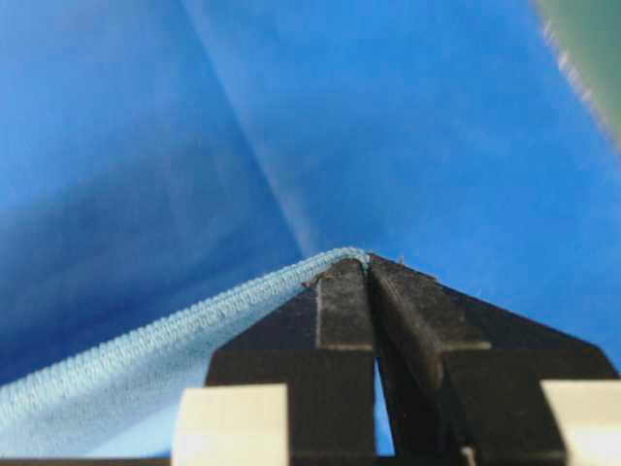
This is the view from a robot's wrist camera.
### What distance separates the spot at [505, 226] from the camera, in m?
Maybe 0.301 m.

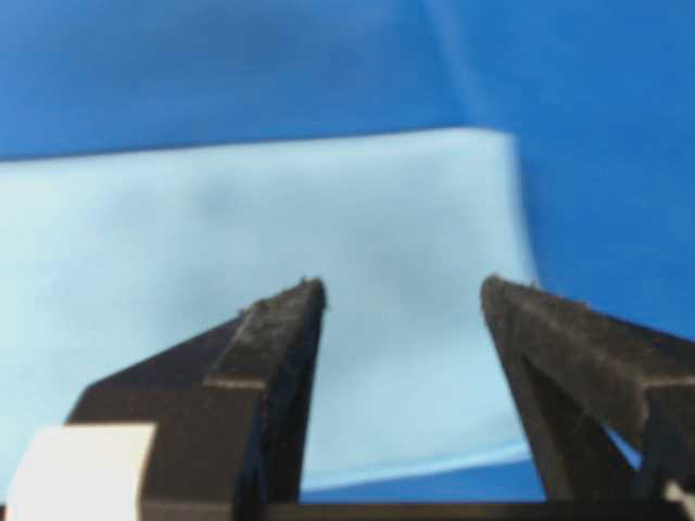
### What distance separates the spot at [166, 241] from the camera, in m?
Maybe 0.290 m.

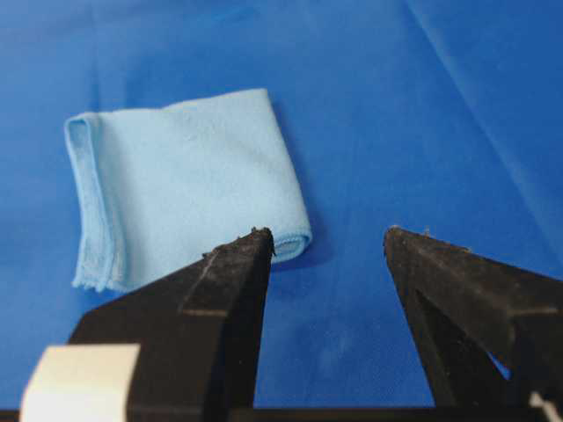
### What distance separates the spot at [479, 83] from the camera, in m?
Maybe 0.440 m.

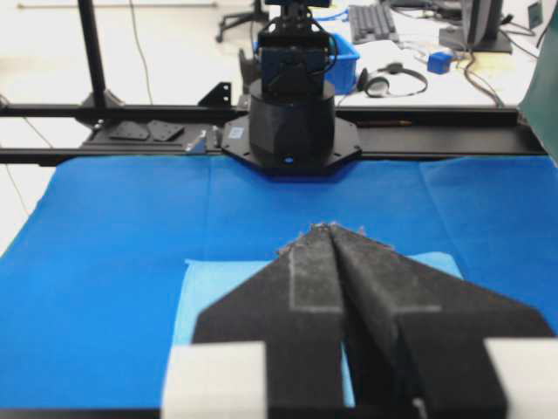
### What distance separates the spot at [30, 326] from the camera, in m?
Maybe 0.530 m.

